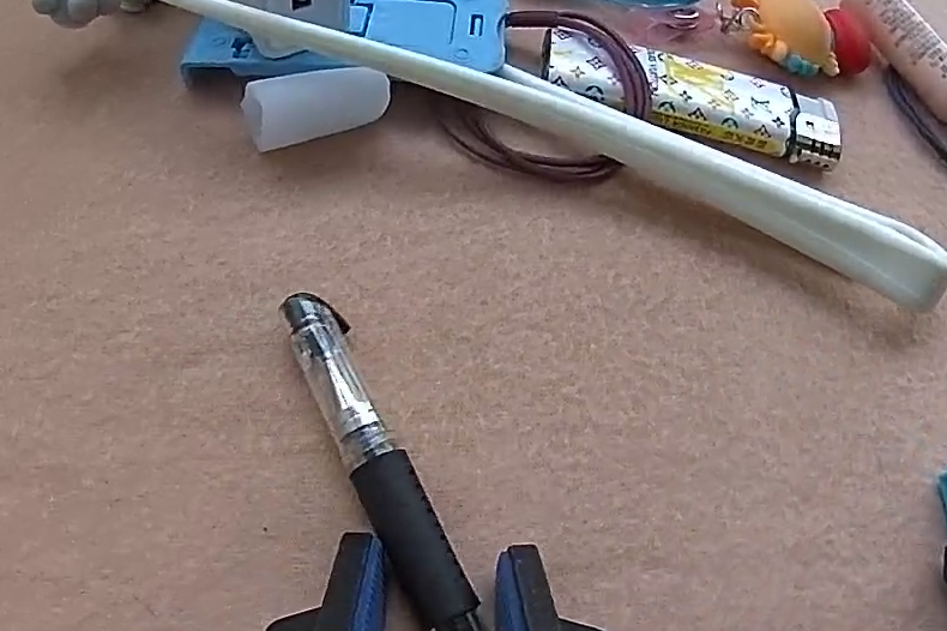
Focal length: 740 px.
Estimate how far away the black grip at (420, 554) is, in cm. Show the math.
Real span ≈ 3.1 cm
Opposite edges: (373, 457), (453, 620)
Span in the image = √((453 - 373)² + (620 - 457)²) = 182 px
Distance from the camera = focal length × real span / span in the image = 740 × 3.1 / 182 = 12.6 cm
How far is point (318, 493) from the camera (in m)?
0.13
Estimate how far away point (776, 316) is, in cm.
15.3
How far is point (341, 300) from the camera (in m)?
0.14
